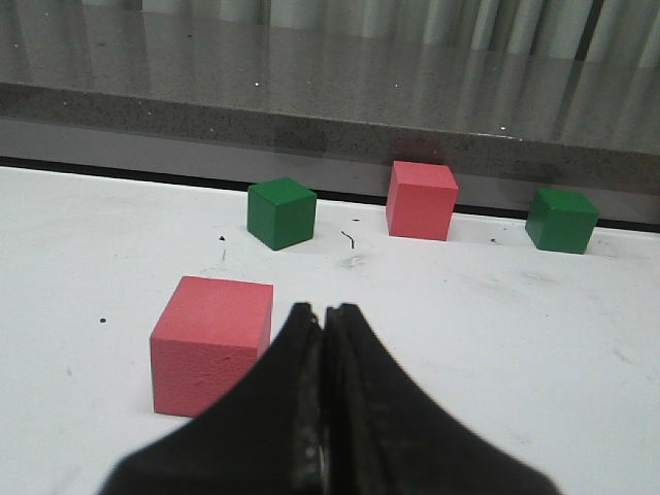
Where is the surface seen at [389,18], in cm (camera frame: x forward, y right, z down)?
(108.7, 12.5, -44.1)

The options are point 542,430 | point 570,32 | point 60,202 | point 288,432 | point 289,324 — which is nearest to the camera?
point 288,432

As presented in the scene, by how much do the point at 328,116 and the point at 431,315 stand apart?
0.818ft

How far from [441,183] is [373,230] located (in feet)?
0.278

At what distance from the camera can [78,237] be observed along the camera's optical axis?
0.463 meters

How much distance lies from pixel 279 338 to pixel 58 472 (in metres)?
0.234

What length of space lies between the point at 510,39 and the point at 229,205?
82.9 cm

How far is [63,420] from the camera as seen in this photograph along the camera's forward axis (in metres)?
0.293

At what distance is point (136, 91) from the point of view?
1.833 feet

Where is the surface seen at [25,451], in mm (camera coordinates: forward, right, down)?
(273, -164, 122)

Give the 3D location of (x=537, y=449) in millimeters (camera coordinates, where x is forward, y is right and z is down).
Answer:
(307, 124, 135)

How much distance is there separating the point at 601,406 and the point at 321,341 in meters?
0.310

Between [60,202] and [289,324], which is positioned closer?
[289,324]

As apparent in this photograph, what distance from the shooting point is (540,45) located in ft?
3.619

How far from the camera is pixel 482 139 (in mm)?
542

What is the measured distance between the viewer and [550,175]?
21.96 inches

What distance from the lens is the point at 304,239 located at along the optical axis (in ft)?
1.618

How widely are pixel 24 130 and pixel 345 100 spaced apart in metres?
0.364

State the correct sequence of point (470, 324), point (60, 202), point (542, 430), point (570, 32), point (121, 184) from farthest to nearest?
point (570, 32)
point (121, 184)
point (60, 202)
point (470, 324)
point (542, 430)

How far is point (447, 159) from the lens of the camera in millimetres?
556

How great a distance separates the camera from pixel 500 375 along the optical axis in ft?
1.179

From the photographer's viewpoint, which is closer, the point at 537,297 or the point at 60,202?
the point at 537,297

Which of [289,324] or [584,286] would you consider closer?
[289,324]
